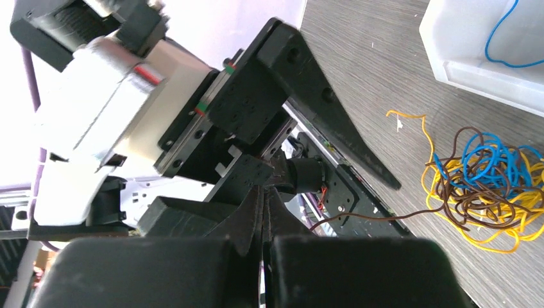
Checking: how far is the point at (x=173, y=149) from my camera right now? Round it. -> 6in.
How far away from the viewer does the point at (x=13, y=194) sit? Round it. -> Somewhere near 26in.
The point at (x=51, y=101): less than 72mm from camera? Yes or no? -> no
